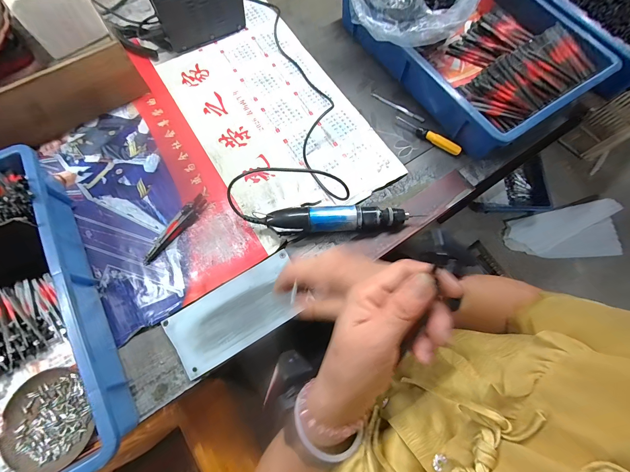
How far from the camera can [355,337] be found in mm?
195

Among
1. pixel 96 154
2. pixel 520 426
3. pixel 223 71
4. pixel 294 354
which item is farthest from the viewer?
pixel 223 71

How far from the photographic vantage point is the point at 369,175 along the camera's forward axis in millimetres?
474

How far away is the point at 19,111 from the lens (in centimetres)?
43.3

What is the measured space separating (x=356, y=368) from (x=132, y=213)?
0.44 meters

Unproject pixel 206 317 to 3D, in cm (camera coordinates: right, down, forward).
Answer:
(-15.5, 11.6, 39.4)

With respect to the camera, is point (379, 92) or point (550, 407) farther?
point (379, 92)

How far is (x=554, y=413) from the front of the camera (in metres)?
0.18

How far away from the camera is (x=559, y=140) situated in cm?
132.6

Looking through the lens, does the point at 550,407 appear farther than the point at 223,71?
No

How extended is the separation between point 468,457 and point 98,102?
69.9cm

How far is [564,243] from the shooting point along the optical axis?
118.6cm

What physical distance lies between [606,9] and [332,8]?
605 mm

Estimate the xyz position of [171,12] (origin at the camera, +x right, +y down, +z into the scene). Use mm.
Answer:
(-261, -407, 502)

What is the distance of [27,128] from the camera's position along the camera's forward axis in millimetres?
458

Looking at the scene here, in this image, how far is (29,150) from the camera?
39.4cm

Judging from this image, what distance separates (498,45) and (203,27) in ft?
1.88

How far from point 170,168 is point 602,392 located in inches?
22.32

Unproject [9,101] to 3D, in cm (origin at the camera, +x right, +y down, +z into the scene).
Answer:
(-46.2, -20.4, 41.8)

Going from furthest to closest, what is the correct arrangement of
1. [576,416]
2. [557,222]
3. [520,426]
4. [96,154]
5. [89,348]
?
[557,222] → [96,154] → [89,348] → [520,426] → [576,416]

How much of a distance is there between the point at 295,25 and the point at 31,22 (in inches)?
17.01

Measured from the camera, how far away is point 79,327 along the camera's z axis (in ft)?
1.07

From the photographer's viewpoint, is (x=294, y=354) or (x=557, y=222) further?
(x=557, y=222)
